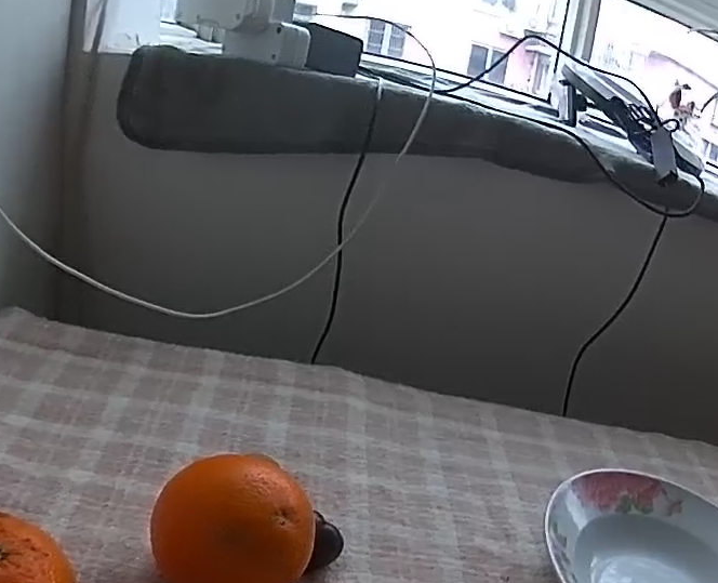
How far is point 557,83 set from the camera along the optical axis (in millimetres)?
952

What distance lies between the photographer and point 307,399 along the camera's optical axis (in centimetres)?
42.1

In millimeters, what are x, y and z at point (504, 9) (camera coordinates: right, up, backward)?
(318, 584, -1268)

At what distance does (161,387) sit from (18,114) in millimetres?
238

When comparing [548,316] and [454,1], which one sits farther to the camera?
[454,1]

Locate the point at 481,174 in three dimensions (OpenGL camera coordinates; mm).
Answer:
(106, 101, -557)

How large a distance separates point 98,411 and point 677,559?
0.357 meters

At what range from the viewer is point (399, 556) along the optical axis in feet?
1.016

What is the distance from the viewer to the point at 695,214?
1.897 ft

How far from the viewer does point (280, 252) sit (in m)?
0.564

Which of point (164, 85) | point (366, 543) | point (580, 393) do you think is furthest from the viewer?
point (580, 393)

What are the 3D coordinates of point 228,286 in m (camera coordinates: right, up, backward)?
(-0.113, 0.005, -0.573)

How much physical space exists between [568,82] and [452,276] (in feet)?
1.682

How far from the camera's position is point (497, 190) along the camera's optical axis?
560 mm

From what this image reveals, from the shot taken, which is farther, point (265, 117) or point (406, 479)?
point (265, 117)

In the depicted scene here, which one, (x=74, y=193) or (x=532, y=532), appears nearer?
(x=532, y=532)

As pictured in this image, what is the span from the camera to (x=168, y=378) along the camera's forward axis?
410mm

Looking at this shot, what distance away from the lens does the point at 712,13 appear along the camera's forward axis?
1.204 meters

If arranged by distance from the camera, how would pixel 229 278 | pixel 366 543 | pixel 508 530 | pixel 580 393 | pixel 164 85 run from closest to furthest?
pixel 366 543 < pixel 508 530 < pixel 164 85 < pixel 229 278 < pixel 580 393

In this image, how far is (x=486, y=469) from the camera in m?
0.399

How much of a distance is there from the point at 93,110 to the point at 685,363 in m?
0.602

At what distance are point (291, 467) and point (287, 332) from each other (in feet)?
0.783

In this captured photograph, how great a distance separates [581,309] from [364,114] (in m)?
0.257
